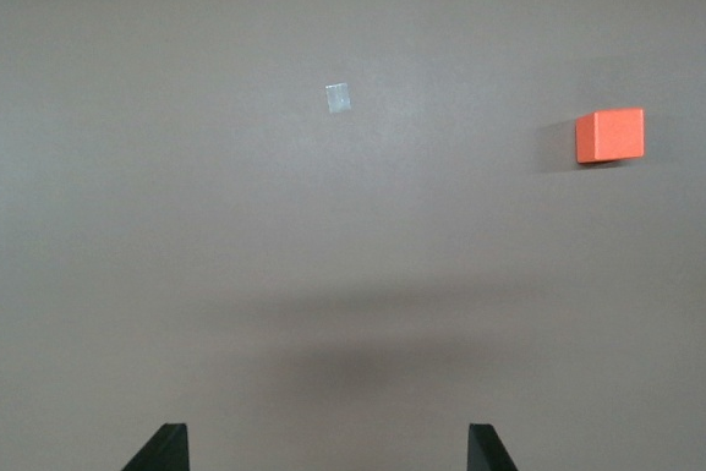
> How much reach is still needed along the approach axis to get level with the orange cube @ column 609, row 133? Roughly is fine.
32 centimeters or so.
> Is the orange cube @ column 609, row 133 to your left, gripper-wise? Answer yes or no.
no
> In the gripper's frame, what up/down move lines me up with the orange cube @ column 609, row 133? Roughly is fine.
Go 16 centimeters up.
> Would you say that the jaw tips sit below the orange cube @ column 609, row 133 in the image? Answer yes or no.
Yes.
